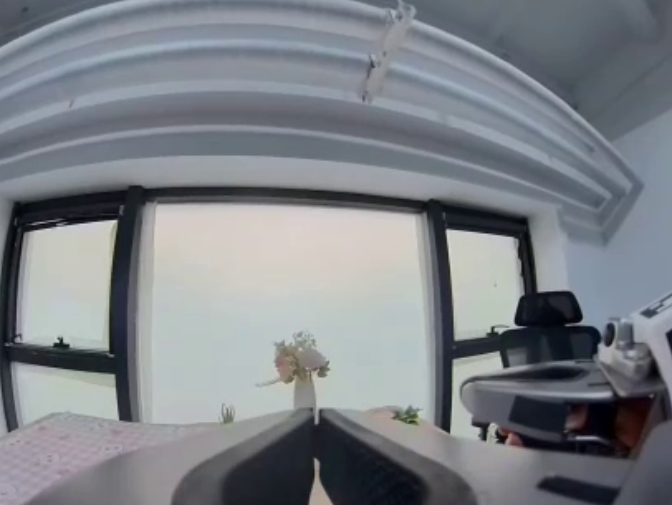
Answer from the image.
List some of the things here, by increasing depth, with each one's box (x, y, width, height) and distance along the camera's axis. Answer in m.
small green plant: [392, 406, 28, 20], 0.679 m
flower vase: [293, 378, 23, 33], 0.756 m

